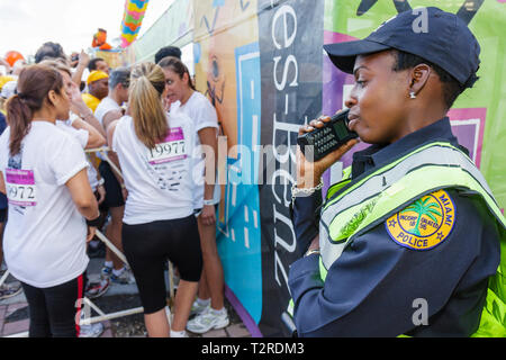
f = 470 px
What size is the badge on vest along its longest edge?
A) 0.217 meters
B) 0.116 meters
B
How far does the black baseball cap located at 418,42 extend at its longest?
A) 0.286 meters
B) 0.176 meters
A
